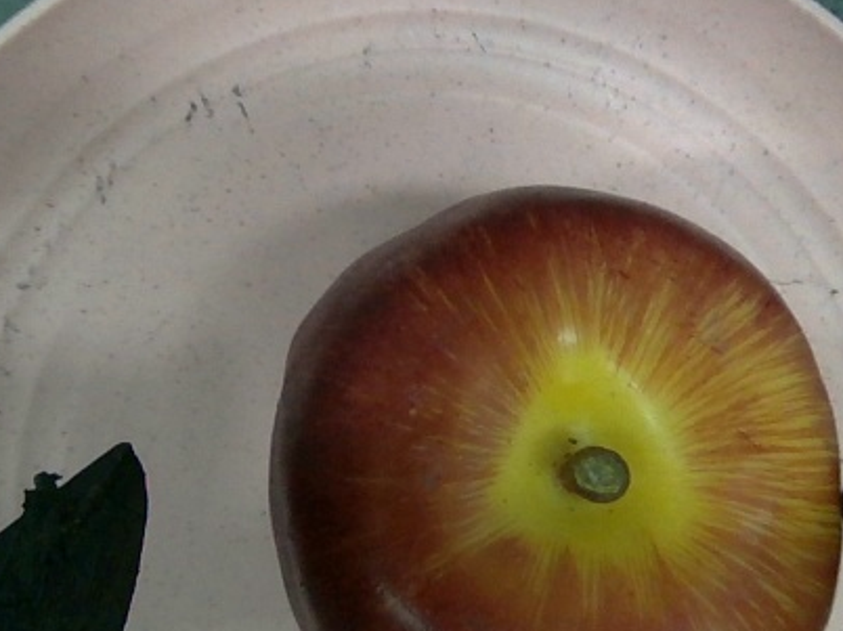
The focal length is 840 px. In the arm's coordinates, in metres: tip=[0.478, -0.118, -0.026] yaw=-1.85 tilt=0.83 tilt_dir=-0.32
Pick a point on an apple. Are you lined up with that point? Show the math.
Apple: pixel (556, 497)
Where the gripper would land if it went straight down: (492, 474)
Error right in the image ≈ 0.006 m
Error up in the image ≈ -0.003 m
Image right, in the arm's axes = (cos(yaw), sin(yaw)) = (cos(-1.85), sin(-1.85)) = (-0.276, -0.961)
Image up, in the arm's axes = (-sin(yaw), cos(yaw)) = (0.961, -0.276)
Move = error right · image right + error up · image up = 0.006 · (-0.276, -0.961) + (-0.003) · (0.961, -0.276) = (-0.005, -0.005) m
New position = tip + move = (0.478, -0.118) + (-0.005, -0.005) = (0.473, -0.123) m
Distance to move = √((-0.005)² + (-0.005)²) = 0.007 m
Lined up (within 0.02 m)? 0.007 < 0.02, so yes
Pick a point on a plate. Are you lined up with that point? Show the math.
Plate: pixel (80, 258)
Where the gripper would land if it went straight down: (492, 474)
Error right in the image ≈ -0.070 m
Error up in the image ≈ 0.045 m
Image right, in the arm's axes = (cos(yaw), sin(yaw)) = (cos(-1.85), sin(-1.85)) = (-0.276, -0.961)
Image up, in the arm's axes = (-sin(yaw), cos(yaw)) = (0.961, -0.276)
Move = error right · image right + error up · image up = -0.070 · (-0.276, -0.961) + 0.045 · (0.961, -0.276) = (0.063, 0.055) m
New position = tip + move = (0.478, -0.118) + (0.063, 0.055) = (0.541, -0.063) m
Distance to move = √(0.063² + 0.055²) = 0.084 m
Lined up (within 0.02 m)? 0.084 ≥ 0.02, so no
